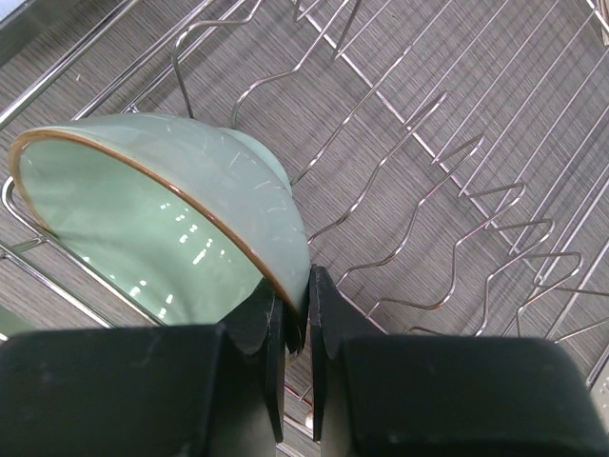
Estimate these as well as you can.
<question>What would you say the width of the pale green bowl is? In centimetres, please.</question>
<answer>10.4 centimetres.</answer>
